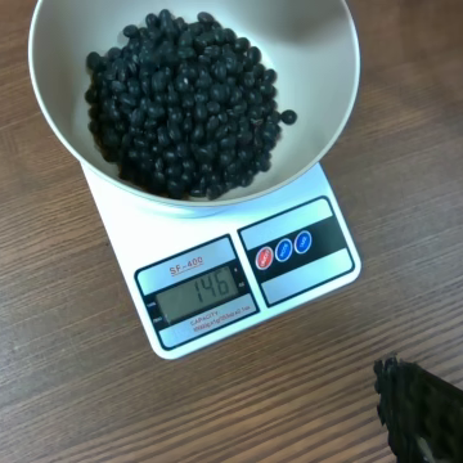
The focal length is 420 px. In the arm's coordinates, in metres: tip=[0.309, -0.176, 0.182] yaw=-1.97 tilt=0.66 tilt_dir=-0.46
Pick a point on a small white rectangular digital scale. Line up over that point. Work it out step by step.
Small white rectangular digital scale: at (224, 269)
Spot straight below the gripper: (181, 341)
Offset right in the image ≈ 0.027 m
Offset up in the image ≈ 0.046 m
Image right, in the arm's axes = (cos(yaw), sin(yaw)) = (cos(-1.97), sin(-1.97)) = (-0.389, -0.921)
Image up, in the arm's axes = (-sin(yaw), cos(yaw)) = (0.921, -0.389)
Move = offset right × image right + offset up × image up = 0.027 × (-0.389, -0.921) + 0.046 × (0.921, -0.389) = (0.032, -0.043) m
Goal = tip + move = (0.309, -0.176) + (0.032, -0.043) = (0.341, -0.219) m
Distance to move = √(0.032² + (-0.043)²) = 0.054 m
Lined up to begin with (within 0.02 m)? 0.054 ≥ 0.02, so no
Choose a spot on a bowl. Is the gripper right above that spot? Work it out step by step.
Bowl: at (301, 31)
Spot straight below the gripper: (181, 341)
Offset right in the image ≈ 0.068 m
Offset up in the image ≈ 0.185 m
Image right, in the arm's axes = (cos(yaw), sin(yaw)) = (cos(-1.97), sin(-1.97)) = (-0.389, -0.921)
Image up, in the arm's axes = (-sin(yaw), cos(yaw)) = (0.921, -0.389)
Move = offset right × image right + offset up × image up = 0.068 × (-0.389, -0.921) + 0.185 × (0.921, -0.389) = (0.144, -0.135) m
Goal = tip + move = (0.309, -0.176) + (0.144, -0.135) = (0.453, -0.311) m
Distance to move = √(0.144² + (-0.135)²) = 0.197 m
Lined up (within 0.02 m)? 0.197 ≥ 0.02, so no
